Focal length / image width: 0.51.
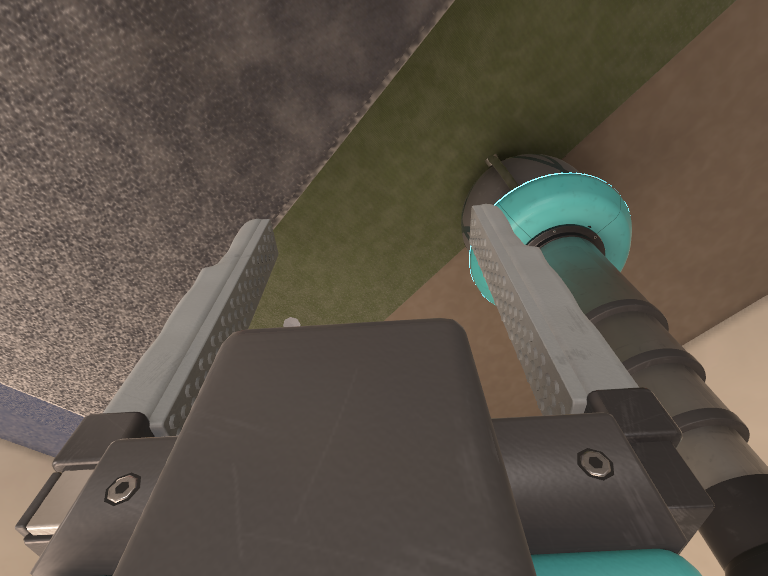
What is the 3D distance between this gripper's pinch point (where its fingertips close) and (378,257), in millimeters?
1147

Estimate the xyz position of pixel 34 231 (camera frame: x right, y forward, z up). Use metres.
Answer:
(-0.405, 0.465, 0.066)

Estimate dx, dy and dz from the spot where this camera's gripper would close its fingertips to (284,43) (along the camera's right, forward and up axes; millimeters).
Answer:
(-86, 201, 200)

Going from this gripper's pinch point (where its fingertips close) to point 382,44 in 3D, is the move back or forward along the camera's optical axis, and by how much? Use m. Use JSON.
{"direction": "forward", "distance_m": 0.203}

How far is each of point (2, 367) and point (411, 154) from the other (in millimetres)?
969

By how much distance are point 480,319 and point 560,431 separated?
4.771 feet

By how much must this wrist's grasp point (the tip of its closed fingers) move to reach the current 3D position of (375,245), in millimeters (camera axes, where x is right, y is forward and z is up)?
(-22, 1120, 112)

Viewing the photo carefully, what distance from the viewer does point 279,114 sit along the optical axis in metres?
0.401

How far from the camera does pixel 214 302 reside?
0.114 metres

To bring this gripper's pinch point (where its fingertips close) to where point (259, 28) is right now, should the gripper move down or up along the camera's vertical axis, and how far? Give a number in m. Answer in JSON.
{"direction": "up", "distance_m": 0.209}

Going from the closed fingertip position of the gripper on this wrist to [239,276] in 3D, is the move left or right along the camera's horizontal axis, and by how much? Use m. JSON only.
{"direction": "left", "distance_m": 0.040}

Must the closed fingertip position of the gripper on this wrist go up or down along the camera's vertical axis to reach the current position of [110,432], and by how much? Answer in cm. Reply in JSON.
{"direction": "down", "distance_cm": 5.1}

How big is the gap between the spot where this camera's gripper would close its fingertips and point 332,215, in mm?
1088

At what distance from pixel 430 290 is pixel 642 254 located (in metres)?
0.711

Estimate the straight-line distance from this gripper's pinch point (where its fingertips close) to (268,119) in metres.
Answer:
0.299

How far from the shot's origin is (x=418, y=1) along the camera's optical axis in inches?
13.87

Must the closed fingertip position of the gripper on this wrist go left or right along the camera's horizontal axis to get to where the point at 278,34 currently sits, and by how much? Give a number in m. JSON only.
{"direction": "left", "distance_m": 0.091}

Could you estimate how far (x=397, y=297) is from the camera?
55.22 inches

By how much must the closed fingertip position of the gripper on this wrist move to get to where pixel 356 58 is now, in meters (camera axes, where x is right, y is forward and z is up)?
(-0.021, 0.209, 0.191)

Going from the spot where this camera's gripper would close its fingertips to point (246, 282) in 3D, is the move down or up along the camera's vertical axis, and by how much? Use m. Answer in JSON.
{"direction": "down", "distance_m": 0.022}
